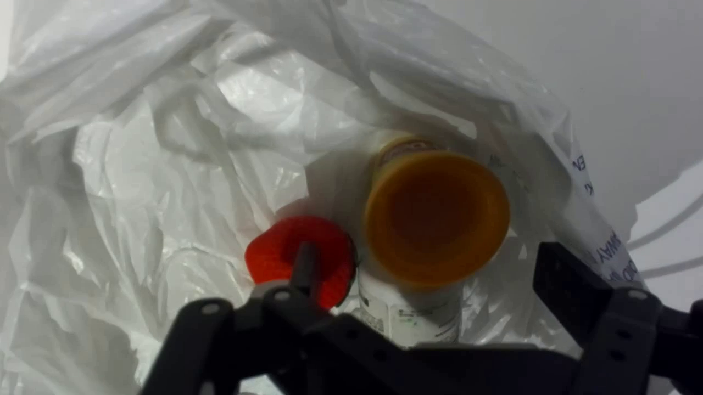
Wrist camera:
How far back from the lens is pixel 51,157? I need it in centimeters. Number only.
16.8
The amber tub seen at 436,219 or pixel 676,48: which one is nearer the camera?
amber tub seen at 436,219
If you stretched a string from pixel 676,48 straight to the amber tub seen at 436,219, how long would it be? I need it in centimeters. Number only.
14.1
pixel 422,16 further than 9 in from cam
no
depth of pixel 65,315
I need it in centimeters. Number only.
18.6
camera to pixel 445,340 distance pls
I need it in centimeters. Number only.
17.8
